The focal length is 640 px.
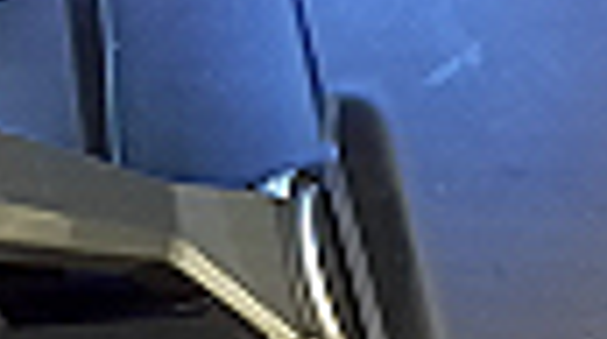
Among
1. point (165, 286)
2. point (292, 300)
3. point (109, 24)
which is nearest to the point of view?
point (165, 286)

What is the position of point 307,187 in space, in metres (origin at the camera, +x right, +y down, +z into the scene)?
(0.002, 0.010, 0.346)

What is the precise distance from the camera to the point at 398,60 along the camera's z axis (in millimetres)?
414

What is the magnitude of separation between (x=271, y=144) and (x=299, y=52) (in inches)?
2.65

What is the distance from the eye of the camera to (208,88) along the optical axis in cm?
48.7

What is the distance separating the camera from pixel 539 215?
36.9 centimetres

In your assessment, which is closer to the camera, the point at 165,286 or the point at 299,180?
the point at 165,286

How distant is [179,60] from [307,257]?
24.6cm

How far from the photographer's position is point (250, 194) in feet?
1.009

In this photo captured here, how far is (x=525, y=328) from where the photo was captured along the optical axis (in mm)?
358

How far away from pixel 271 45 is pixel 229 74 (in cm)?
3.9

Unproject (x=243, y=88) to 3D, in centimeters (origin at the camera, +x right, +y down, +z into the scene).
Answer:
(-4.4, -5.9, 47.3)

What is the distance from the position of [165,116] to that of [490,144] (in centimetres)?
24.8

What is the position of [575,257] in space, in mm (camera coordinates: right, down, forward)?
(151, 50, 358)

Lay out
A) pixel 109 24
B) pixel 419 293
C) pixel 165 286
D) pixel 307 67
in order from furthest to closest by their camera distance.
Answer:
pixel 109 24 → pixel 307 67 → pixel 419 293 → pixel 165 286

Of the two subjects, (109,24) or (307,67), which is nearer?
(307,67)

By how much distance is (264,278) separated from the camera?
29.4 cm

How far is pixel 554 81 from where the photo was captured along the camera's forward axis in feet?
1.254

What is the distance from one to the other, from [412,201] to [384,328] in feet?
0.257

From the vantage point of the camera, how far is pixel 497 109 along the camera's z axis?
38.9 centimetres

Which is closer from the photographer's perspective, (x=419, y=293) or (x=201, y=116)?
(x=419, y=293)

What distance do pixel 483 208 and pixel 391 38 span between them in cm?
12.5

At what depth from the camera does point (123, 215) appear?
22.1 cm
